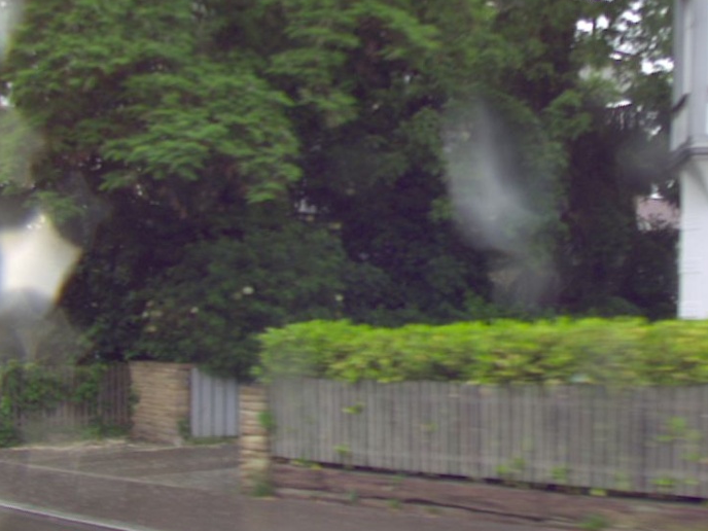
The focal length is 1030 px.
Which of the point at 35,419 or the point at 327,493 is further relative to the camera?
the point at 35,419

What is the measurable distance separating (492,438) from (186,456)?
24.6ft

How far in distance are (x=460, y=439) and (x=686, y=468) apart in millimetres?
2232

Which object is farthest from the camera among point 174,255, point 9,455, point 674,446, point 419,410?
point 174,255

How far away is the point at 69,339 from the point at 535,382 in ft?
36.5

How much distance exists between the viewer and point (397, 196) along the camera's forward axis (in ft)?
67.3

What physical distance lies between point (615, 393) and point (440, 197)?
32.1 ft

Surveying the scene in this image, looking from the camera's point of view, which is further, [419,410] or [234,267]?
[234,267]

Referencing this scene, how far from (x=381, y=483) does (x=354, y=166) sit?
470 inches

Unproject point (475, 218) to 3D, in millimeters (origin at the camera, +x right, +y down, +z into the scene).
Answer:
(2377, -868, 20001)

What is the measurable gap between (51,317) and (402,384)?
10.2 m

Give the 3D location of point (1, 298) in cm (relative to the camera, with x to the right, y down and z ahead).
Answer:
(-615, 58, 1819)

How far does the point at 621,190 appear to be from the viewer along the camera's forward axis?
25208 mm

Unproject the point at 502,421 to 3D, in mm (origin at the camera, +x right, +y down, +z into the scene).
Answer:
(1232, 1250, 8374)

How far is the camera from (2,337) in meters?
18.6

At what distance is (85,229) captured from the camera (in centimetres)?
1697

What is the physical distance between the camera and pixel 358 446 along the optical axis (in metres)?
9.55

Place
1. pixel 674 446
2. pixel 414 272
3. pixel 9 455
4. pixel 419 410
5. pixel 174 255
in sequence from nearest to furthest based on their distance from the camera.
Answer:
pixel 674 446 → pixel 419 410 → pixel 9 455 → pixel 174 255 → pixel 414 272

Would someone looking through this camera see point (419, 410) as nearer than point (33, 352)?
Yes

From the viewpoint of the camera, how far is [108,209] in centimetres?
1653

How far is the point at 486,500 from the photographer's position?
8.40 metres

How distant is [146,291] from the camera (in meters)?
16.7

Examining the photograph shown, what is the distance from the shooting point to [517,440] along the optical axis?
872 cm
